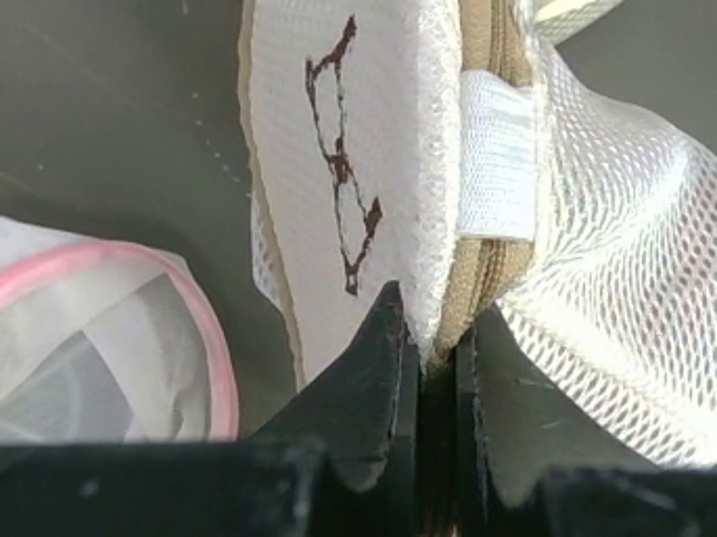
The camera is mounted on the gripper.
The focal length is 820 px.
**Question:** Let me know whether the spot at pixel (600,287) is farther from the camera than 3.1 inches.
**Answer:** yes

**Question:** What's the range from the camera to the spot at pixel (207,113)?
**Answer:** Somewhere near 45.2 centimeters.

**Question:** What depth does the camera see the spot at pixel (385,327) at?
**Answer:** Looks like 11.5 centimeters.

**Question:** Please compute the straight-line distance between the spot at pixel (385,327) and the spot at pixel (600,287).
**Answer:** Looks like 7.3 centimeters.

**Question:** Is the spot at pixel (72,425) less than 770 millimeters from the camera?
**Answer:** yes

